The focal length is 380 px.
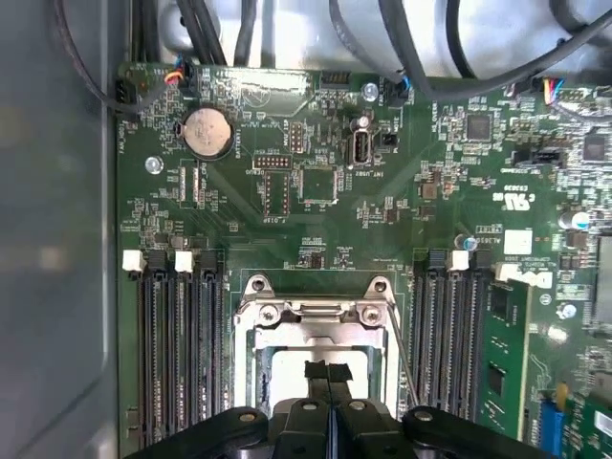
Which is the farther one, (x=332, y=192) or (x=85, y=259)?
(x=332, y=192)

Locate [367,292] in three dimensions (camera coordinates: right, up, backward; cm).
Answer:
(2.9, -2.7, -17.6)

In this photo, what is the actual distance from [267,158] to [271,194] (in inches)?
0.64

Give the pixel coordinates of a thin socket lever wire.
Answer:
[402, 345]

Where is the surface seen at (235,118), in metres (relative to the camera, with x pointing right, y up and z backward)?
(-0.031, 0.052, -0.169)

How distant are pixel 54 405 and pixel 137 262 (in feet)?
0.184

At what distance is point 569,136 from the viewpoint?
180 mm

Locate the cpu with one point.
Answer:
(288, 378)

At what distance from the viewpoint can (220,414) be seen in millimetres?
106

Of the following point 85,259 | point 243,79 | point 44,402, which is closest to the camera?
point 44,402

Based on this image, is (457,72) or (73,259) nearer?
(73,259)

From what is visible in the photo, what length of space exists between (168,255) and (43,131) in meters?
0.069

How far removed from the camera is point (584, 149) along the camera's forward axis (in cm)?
18.0

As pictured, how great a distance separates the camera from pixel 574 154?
0.180 m

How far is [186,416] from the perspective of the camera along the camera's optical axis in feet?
0.570

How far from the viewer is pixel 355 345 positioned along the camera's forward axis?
171mm

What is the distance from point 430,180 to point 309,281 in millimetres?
74

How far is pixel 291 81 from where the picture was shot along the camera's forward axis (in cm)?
16.9

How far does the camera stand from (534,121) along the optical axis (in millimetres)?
178
